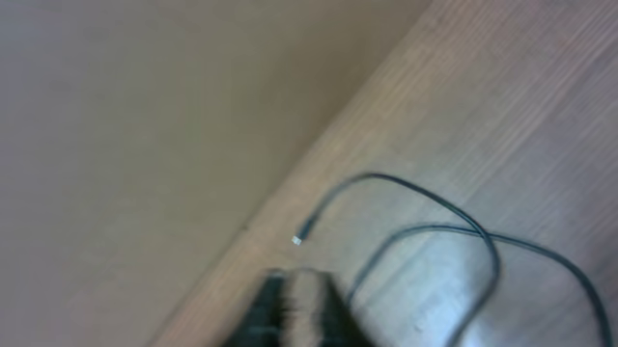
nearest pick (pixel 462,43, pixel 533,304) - Pixel 533,304
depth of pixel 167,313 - 43.0 centimeters
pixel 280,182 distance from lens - 39.2 centimeters
